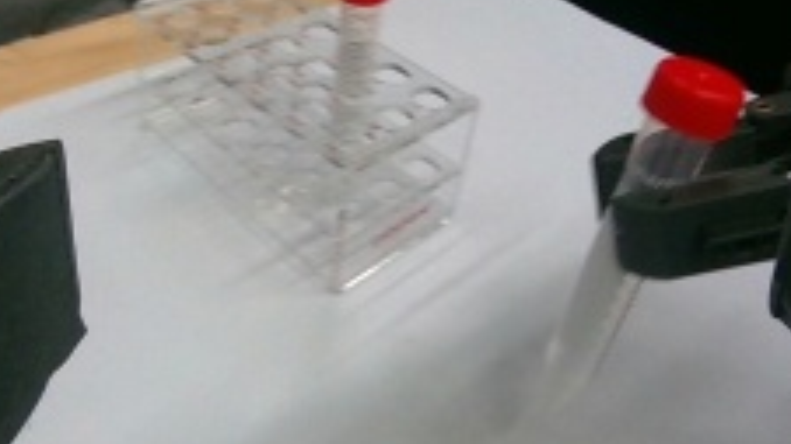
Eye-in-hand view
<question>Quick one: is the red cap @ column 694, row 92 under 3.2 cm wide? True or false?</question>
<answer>True.</answer>
